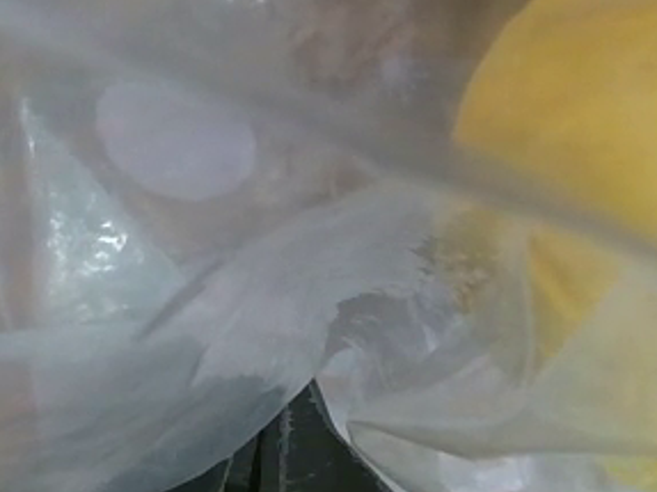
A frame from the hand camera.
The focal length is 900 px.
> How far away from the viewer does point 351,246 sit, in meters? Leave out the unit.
0.148
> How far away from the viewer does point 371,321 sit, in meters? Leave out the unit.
0.155
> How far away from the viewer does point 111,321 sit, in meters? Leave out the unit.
0.172
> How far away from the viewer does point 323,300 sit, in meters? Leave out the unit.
0.154
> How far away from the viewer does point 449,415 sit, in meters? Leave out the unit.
0.165
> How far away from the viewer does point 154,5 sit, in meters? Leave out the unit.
0.134
